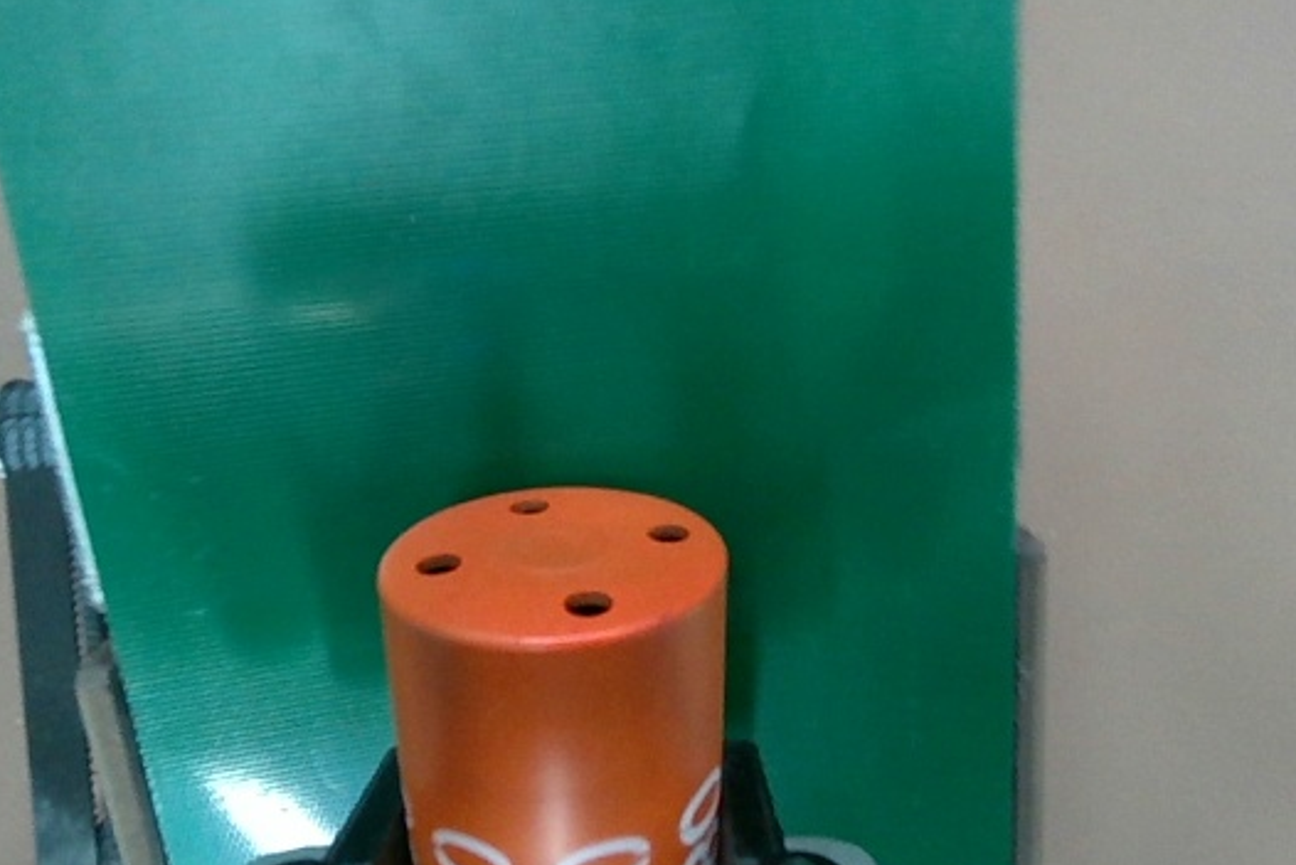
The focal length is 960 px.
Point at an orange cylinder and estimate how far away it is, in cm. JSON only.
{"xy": [553, 614], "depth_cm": 11.1}
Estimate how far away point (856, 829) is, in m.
0.174
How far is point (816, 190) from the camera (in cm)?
14.6
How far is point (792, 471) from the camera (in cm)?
15.6
